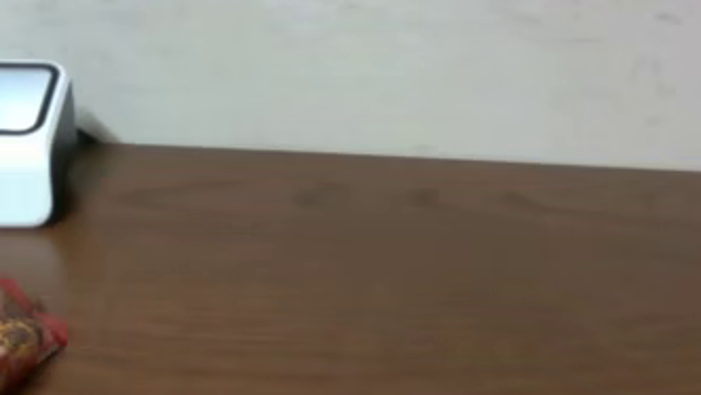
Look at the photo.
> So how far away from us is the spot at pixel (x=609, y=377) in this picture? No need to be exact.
15 in
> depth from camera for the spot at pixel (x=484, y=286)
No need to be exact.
18 in
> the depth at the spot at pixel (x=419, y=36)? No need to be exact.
23 in
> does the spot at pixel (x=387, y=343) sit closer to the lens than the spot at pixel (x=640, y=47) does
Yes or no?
Yes
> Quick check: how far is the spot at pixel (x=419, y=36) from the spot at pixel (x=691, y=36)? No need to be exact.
9 in
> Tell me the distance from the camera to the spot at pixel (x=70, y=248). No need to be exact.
17 in
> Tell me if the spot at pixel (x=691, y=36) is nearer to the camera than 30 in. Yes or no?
Yes
